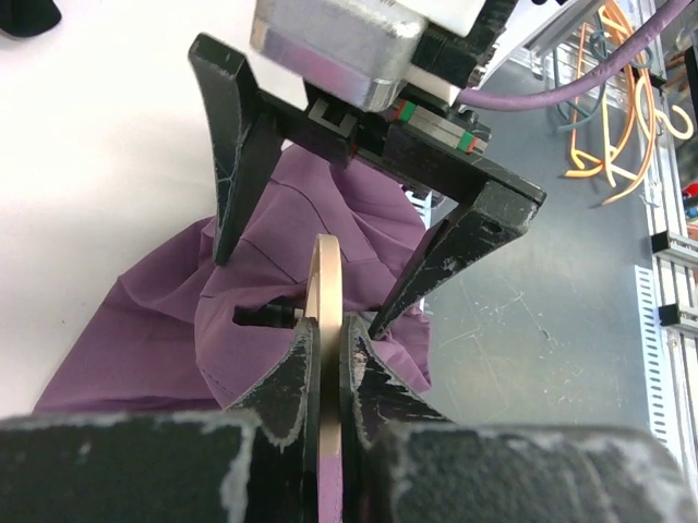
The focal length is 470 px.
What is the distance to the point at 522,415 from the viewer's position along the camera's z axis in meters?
0.536

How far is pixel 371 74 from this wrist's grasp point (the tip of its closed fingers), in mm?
74

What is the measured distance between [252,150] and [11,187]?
0.318 meters

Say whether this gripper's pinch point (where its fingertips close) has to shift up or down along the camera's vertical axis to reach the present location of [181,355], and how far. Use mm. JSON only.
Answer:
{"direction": "down", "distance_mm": 59}

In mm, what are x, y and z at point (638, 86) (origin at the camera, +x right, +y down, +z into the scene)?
(486, -294, 795)

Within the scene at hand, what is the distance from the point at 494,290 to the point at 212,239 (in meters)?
0.342

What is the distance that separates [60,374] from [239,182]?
25.8cm

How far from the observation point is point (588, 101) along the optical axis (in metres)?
0.748

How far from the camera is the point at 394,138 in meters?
0.176

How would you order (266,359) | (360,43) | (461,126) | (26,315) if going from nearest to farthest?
(360,43), (461,126), (266,359), (26,315)

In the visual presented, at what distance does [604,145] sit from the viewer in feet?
2.377

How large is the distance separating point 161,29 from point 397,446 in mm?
585

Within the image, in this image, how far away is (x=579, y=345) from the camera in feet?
1.970

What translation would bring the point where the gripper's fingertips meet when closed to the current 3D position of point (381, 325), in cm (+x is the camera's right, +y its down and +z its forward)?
(2.2, 1.4, 9.5)

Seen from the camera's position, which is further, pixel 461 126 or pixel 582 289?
pixel 582 289

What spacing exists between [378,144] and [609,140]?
0.660 m

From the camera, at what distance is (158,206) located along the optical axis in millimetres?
450

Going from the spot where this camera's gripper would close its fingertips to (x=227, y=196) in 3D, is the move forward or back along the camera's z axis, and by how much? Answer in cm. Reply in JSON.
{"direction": "forward", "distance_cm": 7.2}

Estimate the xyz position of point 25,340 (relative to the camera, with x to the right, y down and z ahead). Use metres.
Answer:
(-0.264, 0.065, 0.375)

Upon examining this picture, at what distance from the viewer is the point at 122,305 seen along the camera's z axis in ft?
1.257

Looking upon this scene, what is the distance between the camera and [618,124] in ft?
2.504

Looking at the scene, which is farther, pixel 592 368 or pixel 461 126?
pixel 592 368

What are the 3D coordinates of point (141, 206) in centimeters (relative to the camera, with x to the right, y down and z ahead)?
(-19.8, -5.3, 44.4)

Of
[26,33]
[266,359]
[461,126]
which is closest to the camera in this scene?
[461,126]

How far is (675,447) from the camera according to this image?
0.613m

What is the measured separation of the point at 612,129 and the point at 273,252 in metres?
0.702

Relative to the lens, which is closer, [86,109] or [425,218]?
[86,109]
